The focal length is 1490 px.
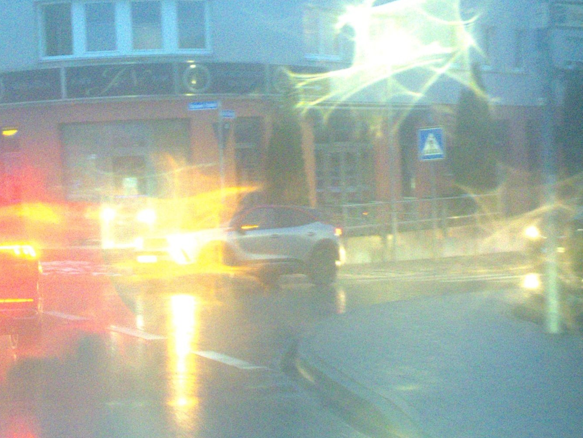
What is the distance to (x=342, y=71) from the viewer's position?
1483 inches

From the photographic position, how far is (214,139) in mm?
34485

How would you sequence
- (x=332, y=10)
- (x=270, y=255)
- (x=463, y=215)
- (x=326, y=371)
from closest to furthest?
(x=326, y=371)
(x=270, y=255)
(x=332, y=10)
(x=463, y=215)

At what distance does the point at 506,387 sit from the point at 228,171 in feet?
79.7

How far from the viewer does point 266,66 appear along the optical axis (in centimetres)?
3518

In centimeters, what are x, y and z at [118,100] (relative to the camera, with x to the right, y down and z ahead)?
(-397, -270, 3406)

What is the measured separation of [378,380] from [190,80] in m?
23.3

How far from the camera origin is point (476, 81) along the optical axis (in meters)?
43.3

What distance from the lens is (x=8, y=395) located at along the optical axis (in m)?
13.4

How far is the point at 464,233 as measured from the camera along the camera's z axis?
38616 mm

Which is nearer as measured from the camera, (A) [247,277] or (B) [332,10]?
(A) [247,277]

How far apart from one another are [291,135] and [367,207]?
2744 mm

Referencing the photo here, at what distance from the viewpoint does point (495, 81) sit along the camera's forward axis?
136 ft

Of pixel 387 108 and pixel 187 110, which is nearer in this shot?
pixel 187 110

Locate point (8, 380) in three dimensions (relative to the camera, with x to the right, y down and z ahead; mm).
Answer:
(-2547, 1440, 13363)

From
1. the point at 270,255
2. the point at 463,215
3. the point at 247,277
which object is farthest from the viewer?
the point at 463,215

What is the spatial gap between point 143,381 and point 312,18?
9795 mm

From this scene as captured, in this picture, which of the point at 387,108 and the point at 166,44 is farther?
the point at 387,108

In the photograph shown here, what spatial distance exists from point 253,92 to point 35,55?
518 centimetres

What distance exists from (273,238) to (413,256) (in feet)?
36.1

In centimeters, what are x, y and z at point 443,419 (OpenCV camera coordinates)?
(100, 130, 978)

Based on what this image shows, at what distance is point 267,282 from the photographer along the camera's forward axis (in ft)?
97.4

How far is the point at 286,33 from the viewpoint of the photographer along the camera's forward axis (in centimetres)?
3579
